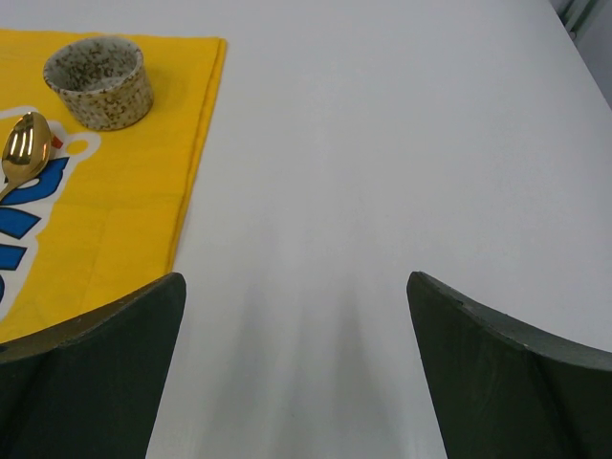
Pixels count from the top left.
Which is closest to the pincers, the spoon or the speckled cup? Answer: spoon
